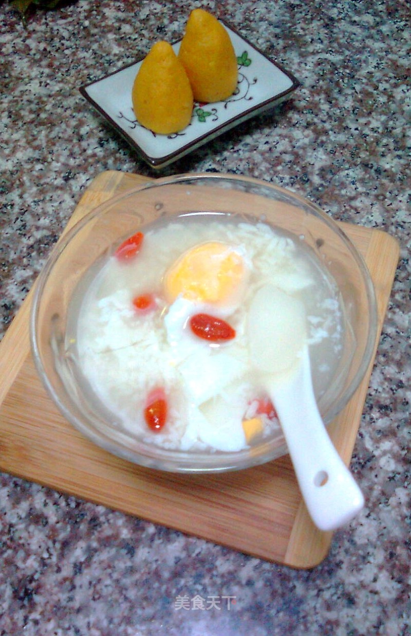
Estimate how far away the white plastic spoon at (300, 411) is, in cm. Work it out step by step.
Edges: (263, 288), (337, 528)
Real span across the view ≈ 11.3 cm
Span in the image = sqrt((337 - 263)^2 + (528 - 288)^2) = 251 px
Focal length ≈ 720 px
Depth = focal length * real span / span in the image = 720 * 11.3 / 251 = 32.4 cm
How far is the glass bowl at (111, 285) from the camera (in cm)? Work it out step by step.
Edges: (30, 322), (376, 322)
Real span across the view ≈ 17.5 cm
Span in the image = 376 - 30 = 346 px
Depth = focal length * real span / span in the image = 720 * 17.5 / 346 = 36.4 cm
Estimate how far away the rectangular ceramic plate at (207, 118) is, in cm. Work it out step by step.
Edges: (81, 92), (296, 81)
Real span across the view ≈ 13.4 cm
Span in the image = sqrt((296 - 81)^2 + (92 - 81)^2) = 215 px
Depth = focal length * real span / span in the image = 720 * 13.4 / 215 = 44.9 cm
